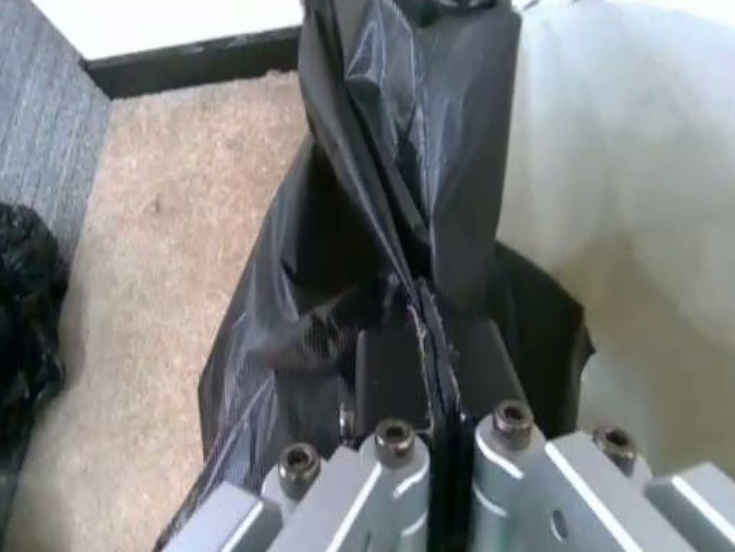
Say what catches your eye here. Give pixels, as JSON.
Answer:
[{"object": "garbage bag", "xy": [399, 131]}]

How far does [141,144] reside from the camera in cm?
64.7

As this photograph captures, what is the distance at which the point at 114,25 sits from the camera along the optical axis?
0.59 metres

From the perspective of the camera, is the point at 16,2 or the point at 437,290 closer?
the point at 437,290

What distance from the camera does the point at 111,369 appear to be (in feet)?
1.82

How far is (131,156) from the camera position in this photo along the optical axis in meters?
0.65

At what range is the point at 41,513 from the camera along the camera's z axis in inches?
20.58

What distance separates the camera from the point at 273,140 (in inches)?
22.96

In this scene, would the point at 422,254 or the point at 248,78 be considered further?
the point at 248,78

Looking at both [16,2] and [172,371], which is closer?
[172,371]

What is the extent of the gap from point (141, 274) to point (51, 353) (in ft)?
0.40

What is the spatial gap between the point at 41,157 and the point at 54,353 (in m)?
0.28

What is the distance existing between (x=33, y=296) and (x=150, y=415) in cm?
19.0

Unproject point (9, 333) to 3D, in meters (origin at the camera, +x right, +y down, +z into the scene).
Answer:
(-0.401, 0.048, 0.520)

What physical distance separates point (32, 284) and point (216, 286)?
228mm

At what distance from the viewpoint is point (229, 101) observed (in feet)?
2.03

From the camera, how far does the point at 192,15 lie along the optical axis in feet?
1.84

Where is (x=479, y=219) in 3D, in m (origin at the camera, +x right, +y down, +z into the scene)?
(0.030, -0.011, 0.128)
